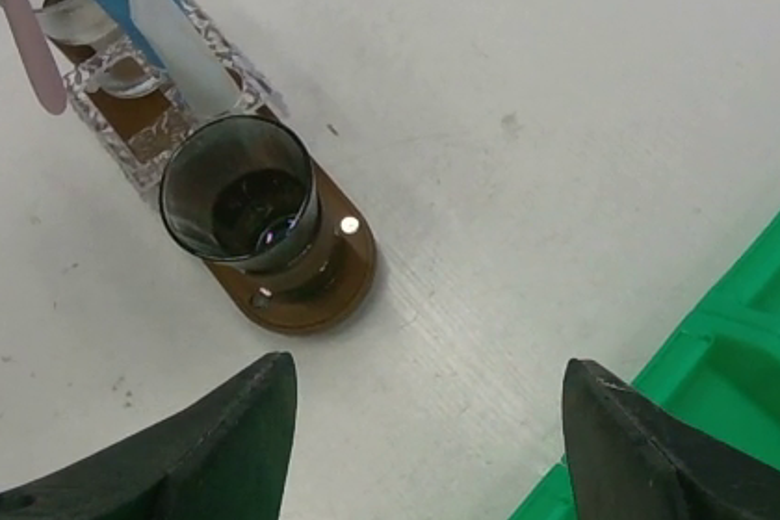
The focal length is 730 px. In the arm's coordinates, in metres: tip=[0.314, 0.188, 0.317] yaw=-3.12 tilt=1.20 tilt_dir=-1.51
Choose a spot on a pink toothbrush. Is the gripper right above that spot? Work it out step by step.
Pink toothbrush: pixel (45, 80)
Spot straight below the gripper: (487, 481)
Error right in the image ≈ -0.202 m
Error up in the image ≈ 0.173 m
Image right, in the arm's axes = (cos(yaw), sin(yaw)) = (cos(-3.12), sin(-3.12)) = (-1.000, -0.022)
Image up, in the arm's axes = (-sin(yaw), cos(yaw)) = (0.022, -1.000)
Move = error right * image right + error up * image up = -0.202 * (-1.000, -0.022) + 0.173 * (0.022, -1.000) = (0.206, -0.169) m
Target = tip + move = (0.314, 0.188) + (0.206, -0.169) = (0.520, 0.019) m
Length of the move = sqrt(0.206^2 + (-0.169)^2) = 0.266 m
Lined up (within 0.02 m)? 0.266 >= 0.02, so no
